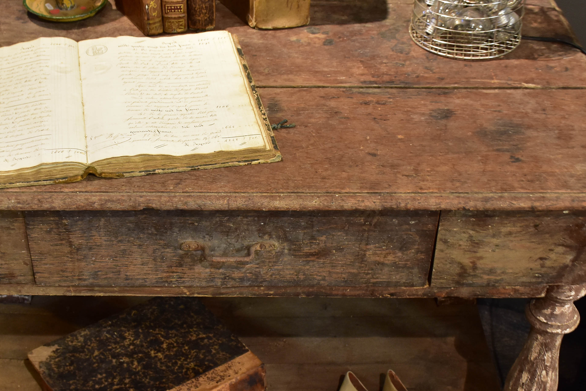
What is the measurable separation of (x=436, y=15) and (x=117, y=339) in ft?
2.62

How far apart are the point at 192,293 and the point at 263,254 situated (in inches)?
4.8

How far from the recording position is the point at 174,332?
57.5 inches

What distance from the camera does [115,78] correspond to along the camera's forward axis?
108cm

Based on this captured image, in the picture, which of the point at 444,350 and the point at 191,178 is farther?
the point at 444,350

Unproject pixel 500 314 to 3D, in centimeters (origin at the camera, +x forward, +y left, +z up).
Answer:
(188, -49, -28)

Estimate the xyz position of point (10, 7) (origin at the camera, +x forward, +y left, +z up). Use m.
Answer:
(1.31, 0.48, 0.32)

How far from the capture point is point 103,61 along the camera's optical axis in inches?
44.3

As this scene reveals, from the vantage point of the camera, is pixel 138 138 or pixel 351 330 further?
pixel 351 330

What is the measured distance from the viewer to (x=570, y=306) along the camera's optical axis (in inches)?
43.1

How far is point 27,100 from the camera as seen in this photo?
40.1 inches

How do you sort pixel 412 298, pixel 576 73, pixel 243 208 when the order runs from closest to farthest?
1. pixel 243 208
2. pixel 576 73
3. pixel 412 298

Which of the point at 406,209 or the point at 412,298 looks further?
the point at 412,298

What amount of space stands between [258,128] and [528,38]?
1.75ft

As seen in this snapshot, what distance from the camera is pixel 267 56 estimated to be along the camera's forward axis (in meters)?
1.21

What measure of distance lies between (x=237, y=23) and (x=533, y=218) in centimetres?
59

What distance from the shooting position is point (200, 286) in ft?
3.40

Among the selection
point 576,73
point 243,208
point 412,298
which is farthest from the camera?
point 412,298

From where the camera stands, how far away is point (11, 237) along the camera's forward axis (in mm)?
969

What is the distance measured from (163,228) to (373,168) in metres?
0.27

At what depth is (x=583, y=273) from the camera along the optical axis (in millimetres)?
1034

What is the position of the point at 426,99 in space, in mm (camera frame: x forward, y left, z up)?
(1120, -187, 133)

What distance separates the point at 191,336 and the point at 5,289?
50cm
